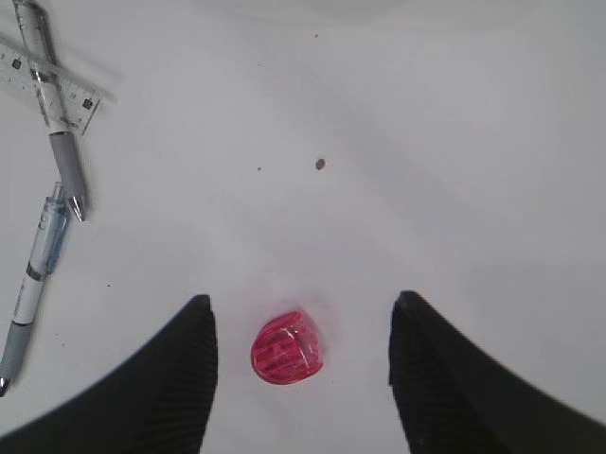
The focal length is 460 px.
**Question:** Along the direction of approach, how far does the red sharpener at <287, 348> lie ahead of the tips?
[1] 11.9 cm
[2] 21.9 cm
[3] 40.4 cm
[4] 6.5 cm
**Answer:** 1

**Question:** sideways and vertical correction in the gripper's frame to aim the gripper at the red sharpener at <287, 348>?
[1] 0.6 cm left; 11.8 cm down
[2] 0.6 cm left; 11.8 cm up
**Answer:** 1

